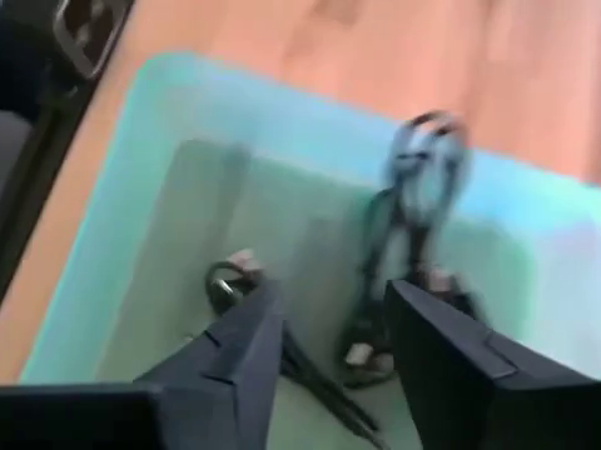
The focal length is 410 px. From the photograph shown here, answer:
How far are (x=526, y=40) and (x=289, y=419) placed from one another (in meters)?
0.291

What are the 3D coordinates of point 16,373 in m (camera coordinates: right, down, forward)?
(-0.137, 0.072, 0.193)

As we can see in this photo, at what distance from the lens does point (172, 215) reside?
21.9cm

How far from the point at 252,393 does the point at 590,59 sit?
34.0 cm

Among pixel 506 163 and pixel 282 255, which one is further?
pixel 506 163

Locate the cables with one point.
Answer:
[412,214]

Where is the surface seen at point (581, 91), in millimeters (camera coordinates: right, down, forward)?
(196, -93, 280)

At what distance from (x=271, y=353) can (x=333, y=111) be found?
0.190m

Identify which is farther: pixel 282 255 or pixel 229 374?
pixel 282 255

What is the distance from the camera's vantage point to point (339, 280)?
22.8cm

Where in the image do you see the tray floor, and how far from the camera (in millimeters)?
(267, 214), 228 millimeters

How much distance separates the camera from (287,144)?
237mm

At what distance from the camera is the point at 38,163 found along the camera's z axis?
0.213 meters

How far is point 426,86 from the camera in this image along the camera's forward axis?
10.24 inches

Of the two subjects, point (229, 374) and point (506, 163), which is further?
point (506, 163)

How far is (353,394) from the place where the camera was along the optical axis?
0.707 feet

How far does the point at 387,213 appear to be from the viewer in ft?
0.774

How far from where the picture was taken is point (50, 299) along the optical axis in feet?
0.659

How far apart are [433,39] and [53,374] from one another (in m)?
0.296
